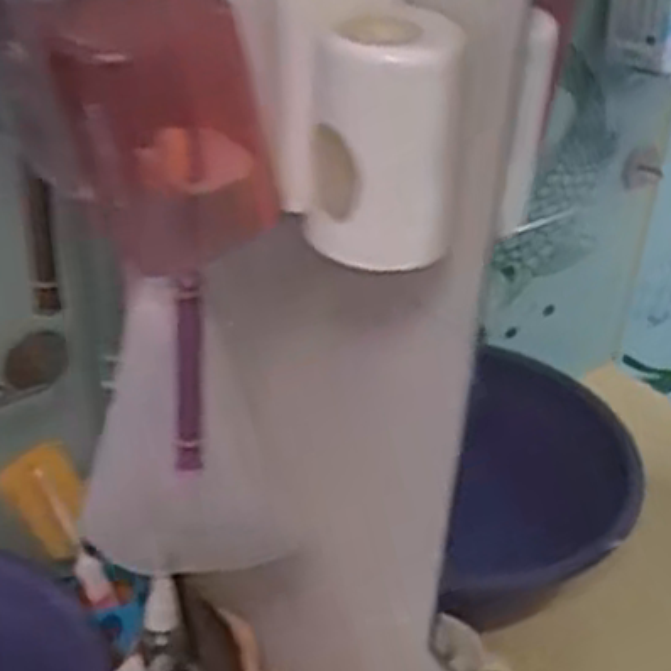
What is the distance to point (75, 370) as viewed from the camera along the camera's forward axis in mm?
873

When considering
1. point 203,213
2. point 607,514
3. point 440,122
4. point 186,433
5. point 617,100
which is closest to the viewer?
point 440,122

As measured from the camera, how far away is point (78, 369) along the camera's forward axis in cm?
87.5

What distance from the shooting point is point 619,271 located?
127.8 centimetres

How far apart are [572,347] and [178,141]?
0.915m

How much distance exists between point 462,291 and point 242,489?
0.542 ft

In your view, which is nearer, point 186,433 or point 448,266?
point 448,266

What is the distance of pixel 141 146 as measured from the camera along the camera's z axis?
1.625 feet

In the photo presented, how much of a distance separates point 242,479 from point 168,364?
0.080 meters

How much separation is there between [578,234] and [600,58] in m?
0.206

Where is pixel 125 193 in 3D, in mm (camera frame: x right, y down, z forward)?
(-89, -60, 491)

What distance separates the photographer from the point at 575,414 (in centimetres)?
95.1

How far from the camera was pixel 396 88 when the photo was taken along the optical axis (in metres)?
0.441

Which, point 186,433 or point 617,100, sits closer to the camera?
point 186,433

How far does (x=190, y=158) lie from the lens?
48.3 cm

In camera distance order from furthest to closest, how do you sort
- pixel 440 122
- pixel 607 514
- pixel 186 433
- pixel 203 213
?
pixel 607 514 → pixel 186 433 → pixel 203 213 → pixel 440 122

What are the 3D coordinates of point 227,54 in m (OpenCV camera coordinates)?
(-0.044, -0.114, 0.466)

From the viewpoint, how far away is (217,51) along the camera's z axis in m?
0.466

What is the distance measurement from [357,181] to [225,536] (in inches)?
9.65

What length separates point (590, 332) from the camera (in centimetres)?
132.9

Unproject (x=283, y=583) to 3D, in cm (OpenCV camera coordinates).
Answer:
(-3.7, 17.5, 82.0)

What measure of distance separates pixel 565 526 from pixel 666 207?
22.47 inches

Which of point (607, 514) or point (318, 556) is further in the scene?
point (607, 514)
